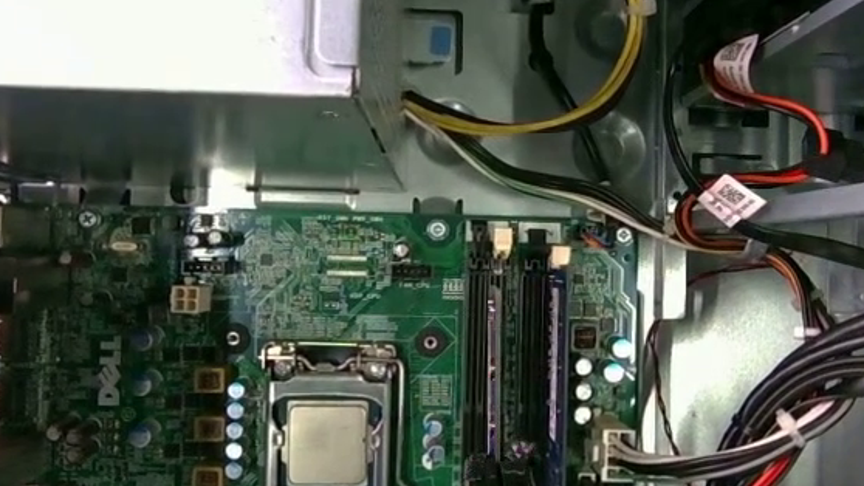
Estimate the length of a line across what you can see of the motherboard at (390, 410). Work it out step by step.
Physical size: about 23.2 cm
Edge pixels: (31, 404), (635, 415)
Size in pixels = sqrt((635 - 31)^2 + (415 - 404)^2) = 604 px
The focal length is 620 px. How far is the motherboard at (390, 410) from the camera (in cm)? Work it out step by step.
Distance = focal length * physical size / size in pixels = 620 * 23.2 / 604 = 23.8 cm
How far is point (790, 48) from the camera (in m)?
0.178
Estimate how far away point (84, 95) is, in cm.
10.0
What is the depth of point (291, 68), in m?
0.096
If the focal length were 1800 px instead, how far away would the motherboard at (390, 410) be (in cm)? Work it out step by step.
Distance = focal length * physical size / size in pixels = 1800 * 23.2 / 604 = 69.1 cm
